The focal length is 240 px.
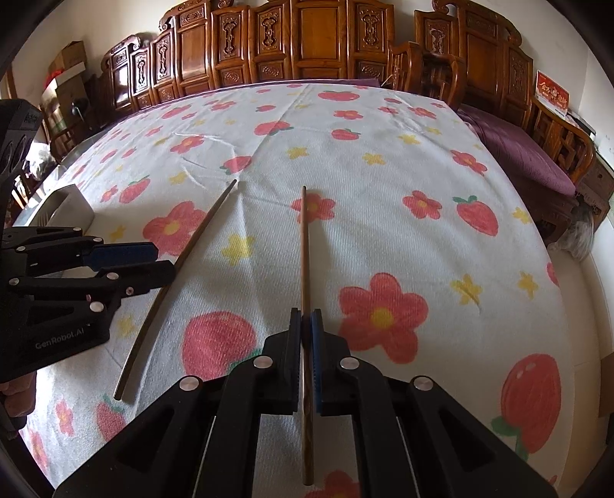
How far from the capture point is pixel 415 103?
0.359 meters

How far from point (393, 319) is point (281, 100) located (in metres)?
0.411

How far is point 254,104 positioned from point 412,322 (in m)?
0.429

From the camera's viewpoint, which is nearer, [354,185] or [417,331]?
[417,331]

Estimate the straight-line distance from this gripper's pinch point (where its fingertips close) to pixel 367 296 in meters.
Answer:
0.040

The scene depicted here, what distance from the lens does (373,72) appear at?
80.9 centimetres

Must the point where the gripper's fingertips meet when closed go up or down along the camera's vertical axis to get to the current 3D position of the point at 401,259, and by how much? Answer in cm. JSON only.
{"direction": "up", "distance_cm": 3.6}

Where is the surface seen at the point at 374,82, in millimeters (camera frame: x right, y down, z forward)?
(300, -766, 785)

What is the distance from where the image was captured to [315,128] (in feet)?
0.898

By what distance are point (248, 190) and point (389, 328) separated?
162mm

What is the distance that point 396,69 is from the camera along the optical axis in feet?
1.967

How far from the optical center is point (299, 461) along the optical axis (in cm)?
8.5

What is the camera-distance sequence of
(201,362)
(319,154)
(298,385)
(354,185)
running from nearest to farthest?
(298,385)
(201,362)
(354,185)
(319,154)

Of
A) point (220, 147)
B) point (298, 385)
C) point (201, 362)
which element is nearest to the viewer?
point (298, 385)

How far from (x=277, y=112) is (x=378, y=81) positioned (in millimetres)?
832

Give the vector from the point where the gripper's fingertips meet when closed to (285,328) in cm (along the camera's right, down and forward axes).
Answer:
(-1.2, 0.3, 0.0)

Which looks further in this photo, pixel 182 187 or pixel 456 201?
pixel 182 187

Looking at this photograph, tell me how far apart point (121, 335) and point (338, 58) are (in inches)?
48.34

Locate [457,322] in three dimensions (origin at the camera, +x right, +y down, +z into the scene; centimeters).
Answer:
(9.5, 4.0, 12.2)

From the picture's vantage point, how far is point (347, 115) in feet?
0.988

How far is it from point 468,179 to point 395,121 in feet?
0.493

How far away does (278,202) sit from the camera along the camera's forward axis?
191 millimetres

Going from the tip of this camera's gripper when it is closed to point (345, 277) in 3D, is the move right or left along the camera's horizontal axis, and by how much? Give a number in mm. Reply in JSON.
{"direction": "right", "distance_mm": 24}

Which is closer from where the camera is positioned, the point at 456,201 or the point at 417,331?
the point at 417,331

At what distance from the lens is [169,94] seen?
3.310ft

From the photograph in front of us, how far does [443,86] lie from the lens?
48.9 cm

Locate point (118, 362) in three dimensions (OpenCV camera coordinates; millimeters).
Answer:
(-131, 73, 114)
